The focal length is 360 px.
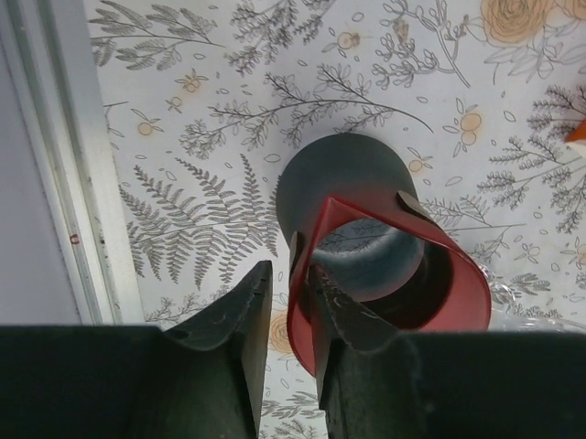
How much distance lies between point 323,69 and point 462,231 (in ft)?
0.489

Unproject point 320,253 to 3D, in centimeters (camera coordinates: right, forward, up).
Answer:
(1.9, 26.2, -2.3)

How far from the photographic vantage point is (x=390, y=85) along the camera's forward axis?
21.6 centimetres

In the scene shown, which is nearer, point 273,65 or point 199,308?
point 273,65

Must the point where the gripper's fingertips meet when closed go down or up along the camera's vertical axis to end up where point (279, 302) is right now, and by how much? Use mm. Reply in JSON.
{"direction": "down", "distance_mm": 43}

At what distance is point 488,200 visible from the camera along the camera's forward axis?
0.808 ft

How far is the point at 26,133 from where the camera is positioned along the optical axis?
0.259 metres

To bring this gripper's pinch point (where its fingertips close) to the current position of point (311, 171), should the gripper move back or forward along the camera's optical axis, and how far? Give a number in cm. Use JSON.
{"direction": "forward", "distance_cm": 7.3}

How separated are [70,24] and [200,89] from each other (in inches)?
3.29

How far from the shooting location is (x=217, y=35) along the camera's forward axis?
0.674 feet

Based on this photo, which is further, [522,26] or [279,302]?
[279,302]

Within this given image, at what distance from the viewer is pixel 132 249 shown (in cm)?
26.2

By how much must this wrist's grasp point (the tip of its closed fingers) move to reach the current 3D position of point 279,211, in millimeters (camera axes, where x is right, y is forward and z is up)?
(-8, 96, 27)

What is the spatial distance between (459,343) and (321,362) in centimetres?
6.4

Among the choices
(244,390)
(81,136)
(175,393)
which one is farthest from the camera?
(81,136)

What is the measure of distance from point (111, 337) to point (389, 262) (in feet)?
0.733

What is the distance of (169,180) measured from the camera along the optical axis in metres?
0.241

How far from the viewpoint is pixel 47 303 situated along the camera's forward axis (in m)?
0.295

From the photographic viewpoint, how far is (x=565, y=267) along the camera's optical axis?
268mm

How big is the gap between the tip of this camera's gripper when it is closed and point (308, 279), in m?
0.015

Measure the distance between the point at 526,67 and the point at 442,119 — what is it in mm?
55

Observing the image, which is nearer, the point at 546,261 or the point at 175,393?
the point at 175,393

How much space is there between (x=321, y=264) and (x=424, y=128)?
0.380 feet

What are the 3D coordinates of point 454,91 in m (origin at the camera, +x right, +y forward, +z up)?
(0.099, 0.218, 0.081)

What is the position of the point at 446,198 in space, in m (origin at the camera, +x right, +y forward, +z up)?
(0.105, 0.246, 0.017)

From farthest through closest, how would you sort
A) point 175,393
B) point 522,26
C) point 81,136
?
point 81,136, point 522,26, point 175,393

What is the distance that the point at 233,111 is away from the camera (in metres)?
0.223
